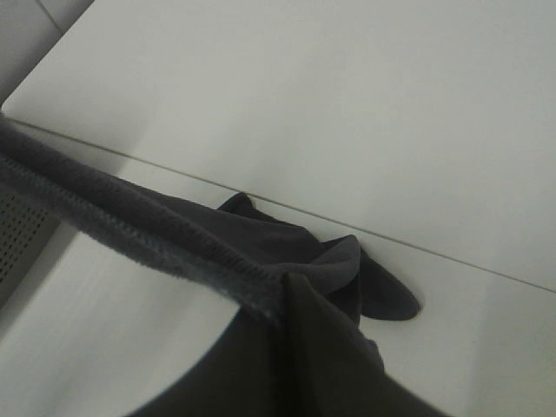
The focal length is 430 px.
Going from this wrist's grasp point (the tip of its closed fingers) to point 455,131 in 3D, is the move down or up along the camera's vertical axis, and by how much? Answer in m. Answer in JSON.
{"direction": "up", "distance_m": 0.116}

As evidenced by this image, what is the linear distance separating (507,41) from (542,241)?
32.5cm

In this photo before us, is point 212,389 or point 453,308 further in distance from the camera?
point 453,308

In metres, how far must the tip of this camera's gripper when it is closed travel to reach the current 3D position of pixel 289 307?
0.024

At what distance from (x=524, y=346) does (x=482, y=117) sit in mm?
302

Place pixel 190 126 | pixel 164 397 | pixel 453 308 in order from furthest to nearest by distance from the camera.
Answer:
pixel 190 126 > pixel 453 308 > pixel 164 397

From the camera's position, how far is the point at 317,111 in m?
0.654

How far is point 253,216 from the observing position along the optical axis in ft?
1.903

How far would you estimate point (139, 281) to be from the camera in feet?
1.863

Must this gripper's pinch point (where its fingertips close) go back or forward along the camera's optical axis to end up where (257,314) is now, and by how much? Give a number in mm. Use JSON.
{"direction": "back", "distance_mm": 27}

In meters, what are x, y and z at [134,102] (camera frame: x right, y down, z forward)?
(-0.237, -0.151, 0.720)

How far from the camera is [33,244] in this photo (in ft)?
1.959

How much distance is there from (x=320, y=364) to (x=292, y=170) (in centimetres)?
54.1

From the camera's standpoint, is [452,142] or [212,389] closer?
[212,389]

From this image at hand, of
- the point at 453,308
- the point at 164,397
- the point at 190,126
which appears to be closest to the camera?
the point at 164,397

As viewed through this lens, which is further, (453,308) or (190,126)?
(190,126)

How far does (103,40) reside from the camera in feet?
2.645

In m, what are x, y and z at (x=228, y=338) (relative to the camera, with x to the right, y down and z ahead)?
(-0.010, 0.028, 0.085)

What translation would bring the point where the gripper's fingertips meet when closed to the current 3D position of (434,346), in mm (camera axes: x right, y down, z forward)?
(171, 136, 358)

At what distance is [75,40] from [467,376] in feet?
2.725

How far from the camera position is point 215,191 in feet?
2.017

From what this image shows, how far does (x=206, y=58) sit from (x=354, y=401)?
740mm

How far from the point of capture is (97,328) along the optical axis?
546 mm

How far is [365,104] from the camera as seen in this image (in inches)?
25.47

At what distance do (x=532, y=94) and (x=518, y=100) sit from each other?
0.93 inches

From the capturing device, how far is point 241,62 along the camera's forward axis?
2.383ft

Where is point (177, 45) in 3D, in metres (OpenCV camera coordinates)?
(-0.177, -0.260, 0.769)
